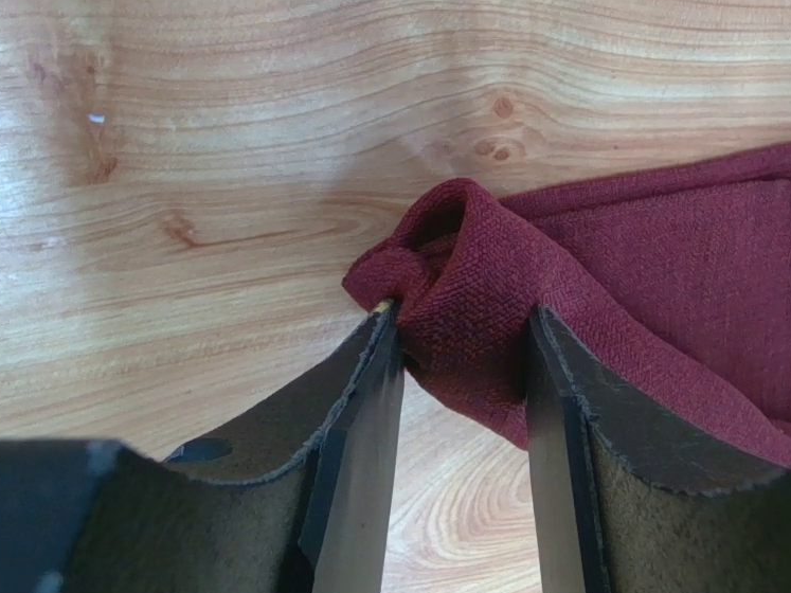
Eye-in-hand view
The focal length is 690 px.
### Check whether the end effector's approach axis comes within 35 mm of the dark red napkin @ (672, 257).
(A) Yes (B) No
(B)

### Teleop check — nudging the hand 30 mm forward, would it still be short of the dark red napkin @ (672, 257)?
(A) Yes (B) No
(A)

